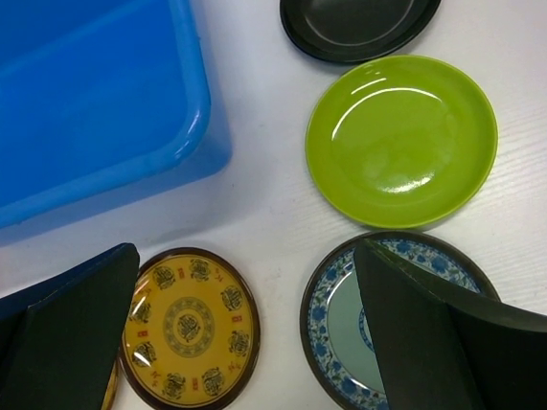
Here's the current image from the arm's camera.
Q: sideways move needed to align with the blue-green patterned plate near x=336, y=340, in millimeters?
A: My estimate is 69 millimeters right.
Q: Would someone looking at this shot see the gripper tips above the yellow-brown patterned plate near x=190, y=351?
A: Yes.
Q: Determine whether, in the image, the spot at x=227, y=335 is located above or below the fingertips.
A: In the image, the spot at x=227, y=335 is below the fingertips.
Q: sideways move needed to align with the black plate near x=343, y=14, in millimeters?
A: My estimate is 87 millimeters right.
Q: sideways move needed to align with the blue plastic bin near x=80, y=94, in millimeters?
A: My estimate is 211 millimeters left.
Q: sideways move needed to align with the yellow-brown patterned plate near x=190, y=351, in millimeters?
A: My estimate is 58 millimeters left.
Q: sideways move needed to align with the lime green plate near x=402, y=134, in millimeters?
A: My estimate is 129 millimeters right.
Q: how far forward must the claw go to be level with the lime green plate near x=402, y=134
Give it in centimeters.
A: About 17 centimeters along the axis.
